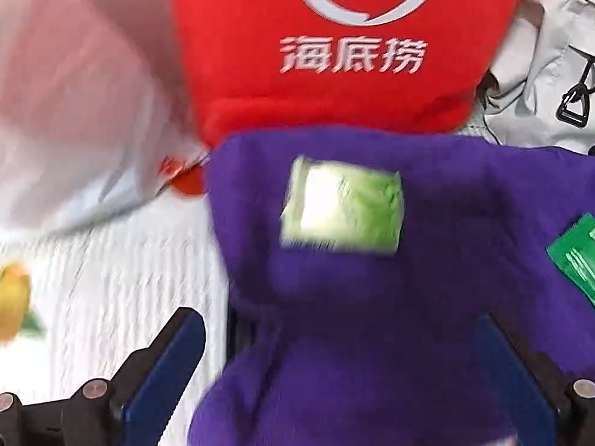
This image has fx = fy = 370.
Q: The rumpled purple towel at (381,323) won't move. To reach it, does the pale green tissue pack go up or down in the image? Answer in JSON.
A: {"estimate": "down"}
Q: Hey, quick question: would the pale green tissue pack be narrow enough for the gripper if the fingers open to 10 centimeters? Answer in JSON.
A: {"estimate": true}
